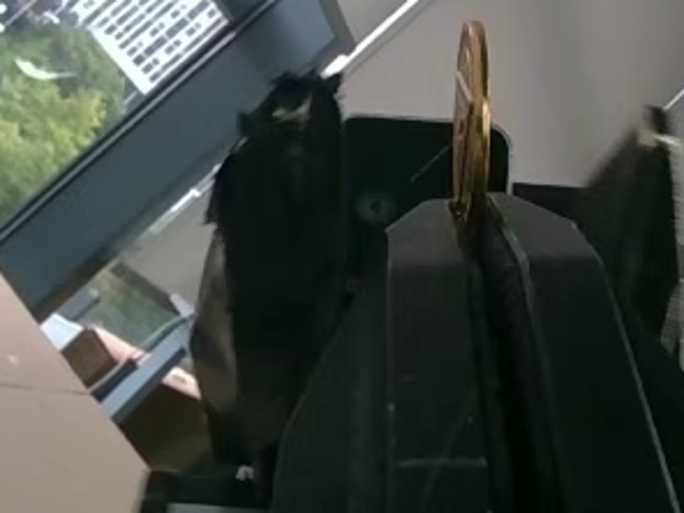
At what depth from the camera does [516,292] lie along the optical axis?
73 millimetres

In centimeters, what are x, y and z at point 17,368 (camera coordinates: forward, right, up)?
(64.1, -22.1, -7.6)

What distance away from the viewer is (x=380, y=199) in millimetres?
168

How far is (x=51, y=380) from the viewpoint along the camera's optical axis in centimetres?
67.9

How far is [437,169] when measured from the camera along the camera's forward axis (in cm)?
17.0

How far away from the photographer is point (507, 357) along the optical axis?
0.071 m

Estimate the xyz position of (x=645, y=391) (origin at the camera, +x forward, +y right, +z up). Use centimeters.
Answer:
(6.7, 2.2, -1.0)

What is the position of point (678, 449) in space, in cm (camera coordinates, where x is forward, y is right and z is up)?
(6.4, 2.3, -1.3)

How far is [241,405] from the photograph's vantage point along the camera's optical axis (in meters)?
0.148

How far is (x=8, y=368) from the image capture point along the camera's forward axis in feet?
2.052

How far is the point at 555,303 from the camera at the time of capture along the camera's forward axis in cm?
7.0

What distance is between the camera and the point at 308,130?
0.144m
